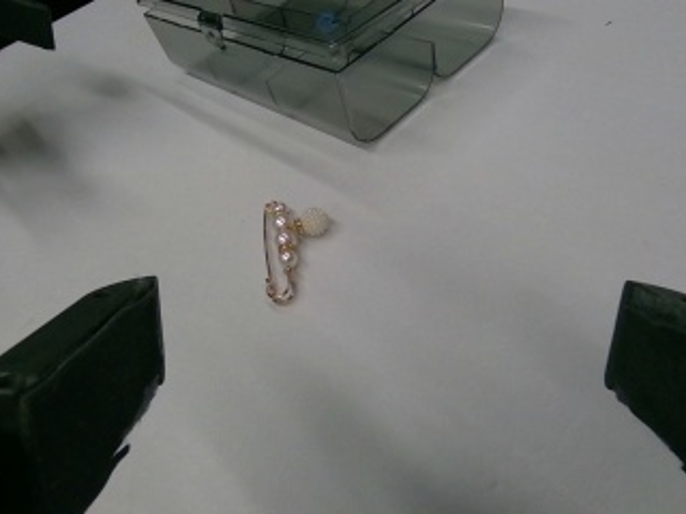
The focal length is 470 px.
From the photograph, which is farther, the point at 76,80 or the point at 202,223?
the point at 76,80

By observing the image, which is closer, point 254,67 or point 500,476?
point 500,476

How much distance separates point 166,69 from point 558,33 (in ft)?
0.859

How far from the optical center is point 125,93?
333 millimetres

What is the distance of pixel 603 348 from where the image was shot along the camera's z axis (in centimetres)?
14.2

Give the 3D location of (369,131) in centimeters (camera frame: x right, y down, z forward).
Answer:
(1.3, -6.0, 22.2)

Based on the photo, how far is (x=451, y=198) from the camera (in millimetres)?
194

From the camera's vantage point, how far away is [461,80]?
0.792 feet

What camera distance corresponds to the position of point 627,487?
119 millimetres

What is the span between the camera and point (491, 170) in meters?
0.198

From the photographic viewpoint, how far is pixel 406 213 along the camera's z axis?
19.5 cm

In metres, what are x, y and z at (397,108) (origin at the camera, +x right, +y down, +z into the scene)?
(0.027, -0.074, 0.230)

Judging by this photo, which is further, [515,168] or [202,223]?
[202,223]

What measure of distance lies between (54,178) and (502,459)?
291mm

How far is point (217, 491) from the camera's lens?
0.471 ft

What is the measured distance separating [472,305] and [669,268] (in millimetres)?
64

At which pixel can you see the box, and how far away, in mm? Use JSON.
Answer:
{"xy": [320, 54], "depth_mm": 192}

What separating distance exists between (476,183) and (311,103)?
88mm

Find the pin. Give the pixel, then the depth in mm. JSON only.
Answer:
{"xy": [288, 249], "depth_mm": 192}
